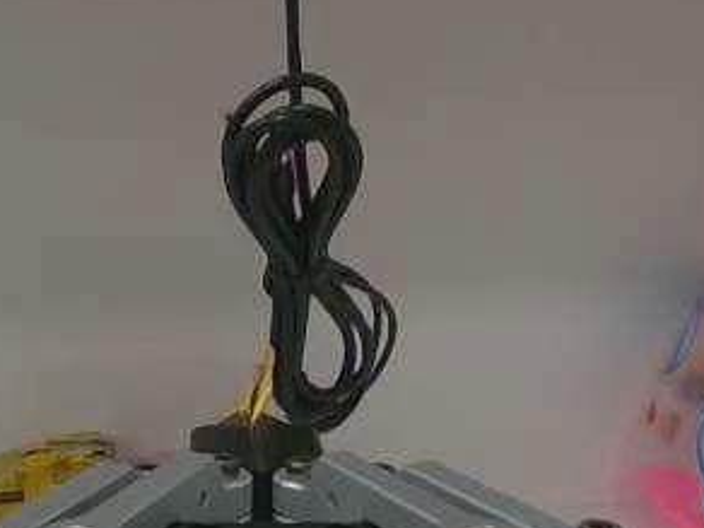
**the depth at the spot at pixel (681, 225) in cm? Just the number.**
58.9

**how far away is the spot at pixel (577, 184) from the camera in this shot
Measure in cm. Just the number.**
57.3

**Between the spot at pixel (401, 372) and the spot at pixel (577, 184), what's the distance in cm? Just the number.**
15.0

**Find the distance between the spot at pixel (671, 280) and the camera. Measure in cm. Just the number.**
59.7

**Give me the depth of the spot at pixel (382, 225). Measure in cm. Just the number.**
55.8

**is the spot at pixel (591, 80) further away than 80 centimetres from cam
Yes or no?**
No

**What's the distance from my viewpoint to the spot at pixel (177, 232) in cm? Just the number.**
53.7

